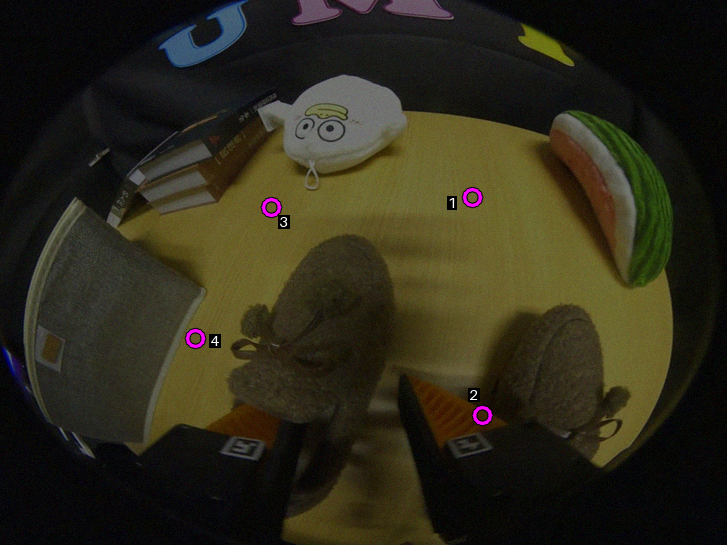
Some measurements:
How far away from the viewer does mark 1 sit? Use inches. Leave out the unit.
10.0
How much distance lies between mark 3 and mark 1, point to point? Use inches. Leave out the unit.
9.6
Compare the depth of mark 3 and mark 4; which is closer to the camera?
mark 4
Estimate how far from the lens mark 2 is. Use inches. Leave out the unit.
3.2
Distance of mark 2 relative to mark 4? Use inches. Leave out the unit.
10.4
